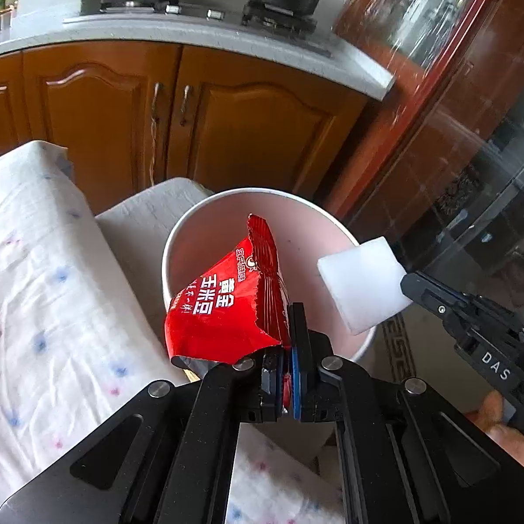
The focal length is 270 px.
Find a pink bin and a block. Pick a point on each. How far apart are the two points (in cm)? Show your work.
Pink bin: pixel (306, 236), depth ≈ 32.4 cm
Block: pixel (361, 288), depth ≈ 18.1 cm
Gap across the image ≈ 4.8 cm
Depth gap = 32.4 - 18.1 = 14.3 cm
Total distance = √(gap across the image² + depth gap²) = √(4.8² + 14.3²) = 15.1 cm
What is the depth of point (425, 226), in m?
0.479
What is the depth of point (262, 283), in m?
0.100
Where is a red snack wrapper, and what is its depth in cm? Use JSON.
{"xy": [227, 305], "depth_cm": 9.4}
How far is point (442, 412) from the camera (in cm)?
5.4
